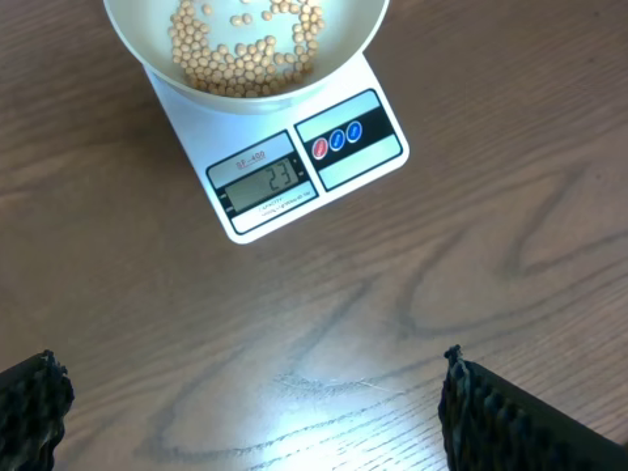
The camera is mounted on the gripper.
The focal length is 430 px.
From the jaws, how far left or right is the scale located at <280, 161>? Answer: 1.5 cm right
how far forward along the gripper's axis is the scale located at <280, 161> relative to the finger tips Answer: 23.4 cm
